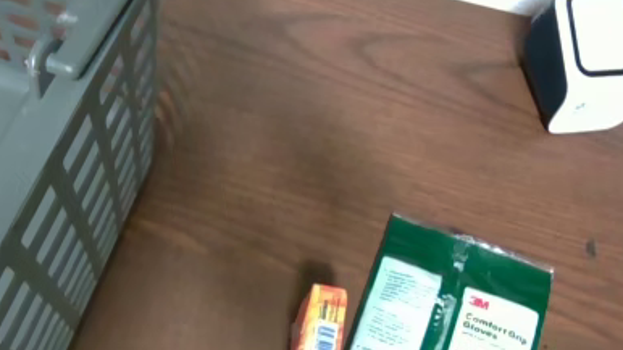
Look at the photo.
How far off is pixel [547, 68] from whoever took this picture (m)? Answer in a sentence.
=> The estimated depth of pixel [547, 68] from the camera is 0.524 m.
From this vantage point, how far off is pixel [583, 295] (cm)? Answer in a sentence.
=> The range from the camera to pixel [583, 295] is 46.6 cm.
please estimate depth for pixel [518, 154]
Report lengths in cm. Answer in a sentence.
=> The camera is separated from pixel [518, 154] by 52.3 cm.
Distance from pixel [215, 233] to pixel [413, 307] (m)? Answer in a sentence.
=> Measured point to point, pixel [413, 307] and pixel [215, 233] are 0.172 m apart.
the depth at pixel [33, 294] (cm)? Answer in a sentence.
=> The estimated depth of pixel [33, 294] from the camera is 22.8 cm.
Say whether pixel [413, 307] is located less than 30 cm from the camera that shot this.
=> no
